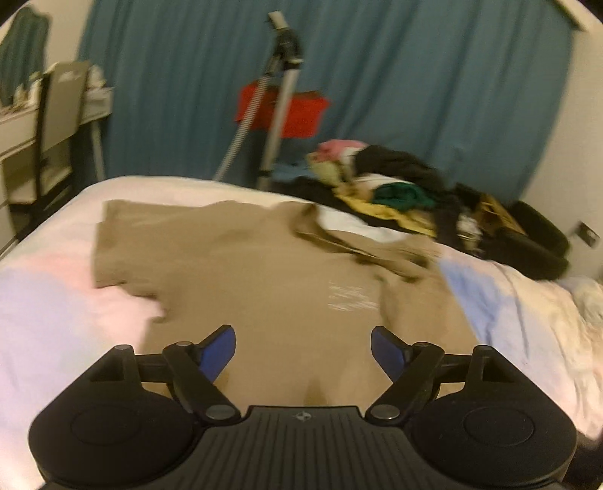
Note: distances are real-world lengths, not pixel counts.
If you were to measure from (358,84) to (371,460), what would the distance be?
1.540 meters

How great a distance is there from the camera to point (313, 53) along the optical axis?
3.709 ft

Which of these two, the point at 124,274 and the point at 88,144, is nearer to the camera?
the point at 124,274

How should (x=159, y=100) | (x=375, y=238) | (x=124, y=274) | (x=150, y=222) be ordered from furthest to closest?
(x=159, y=100)
(x=375, y=238)
(x=150, y=222)
(x=124, y=274)

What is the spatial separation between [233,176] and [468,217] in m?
1.271

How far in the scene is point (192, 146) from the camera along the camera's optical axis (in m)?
1.385

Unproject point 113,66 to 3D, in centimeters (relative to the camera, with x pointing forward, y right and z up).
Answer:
(106.2, -118.2, 118.6)

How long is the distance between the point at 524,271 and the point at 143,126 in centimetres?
217.1

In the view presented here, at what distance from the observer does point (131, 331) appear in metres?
0.242

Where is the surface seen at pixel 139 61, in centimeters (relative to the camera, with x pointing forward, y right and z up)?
(107.1, -96.7, 114.9)

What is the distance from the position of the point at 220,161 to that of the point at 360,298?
134.5 centimetres

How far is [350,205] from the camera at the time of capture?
3.623 ft

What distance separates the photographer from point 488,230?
126.8 centimetres

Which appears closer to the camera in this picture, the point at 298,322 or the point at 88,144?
the point at 298,322

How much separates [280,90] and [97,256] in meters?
0.821

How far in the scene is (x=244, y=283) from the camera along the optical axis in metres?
0.344

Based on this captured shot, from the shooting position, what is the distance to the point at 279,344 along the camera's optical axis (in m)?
0.287

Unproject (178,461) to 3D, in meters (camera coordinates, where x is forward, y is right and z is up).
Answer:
(0.043, -0.028, -0.043)

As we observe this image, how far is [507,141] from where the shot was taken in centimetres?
127.2

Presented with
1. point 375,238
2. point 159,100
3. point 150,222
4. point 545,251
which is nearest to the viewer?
point 150,222

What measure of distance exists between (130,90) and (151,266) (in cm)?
156.0

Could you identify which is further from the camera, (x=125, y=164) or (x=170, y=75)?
(x=125, y=164)

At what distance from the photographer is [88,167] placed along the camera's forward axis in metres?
1.318
